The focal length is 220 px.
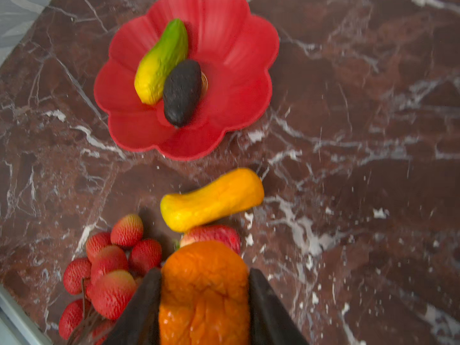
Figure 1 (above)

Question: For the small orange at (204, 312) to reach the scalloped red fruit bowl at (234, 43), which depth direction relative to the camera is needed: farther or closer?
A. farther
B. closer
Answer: A. farther

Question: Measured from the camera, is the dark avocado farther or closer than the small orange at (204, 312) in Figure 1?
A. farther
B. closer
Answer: A. farther

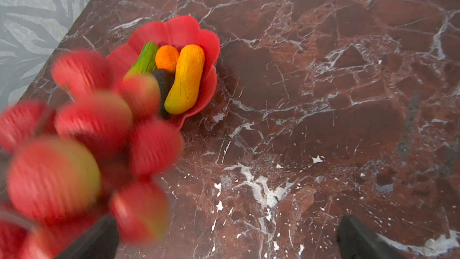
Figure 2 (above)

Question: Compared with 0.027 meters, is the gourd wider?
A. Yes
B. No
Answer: A. Yes

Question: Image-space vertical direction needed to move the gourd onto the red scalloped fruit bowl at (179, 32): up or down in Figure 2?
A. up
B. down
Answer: A. up

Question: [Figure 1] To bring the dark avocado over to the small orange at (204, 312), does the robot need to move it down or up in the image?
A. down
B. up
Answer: A. down

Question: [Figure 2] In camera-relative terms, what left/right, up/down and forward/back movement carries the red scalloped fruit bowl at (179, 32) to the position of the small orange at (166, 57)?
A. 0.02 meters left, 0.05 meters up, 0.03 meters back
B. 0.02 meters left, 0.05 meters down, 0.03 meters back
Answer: B. 0.02 meters left, 0.05 meters down, 0.03 meters back

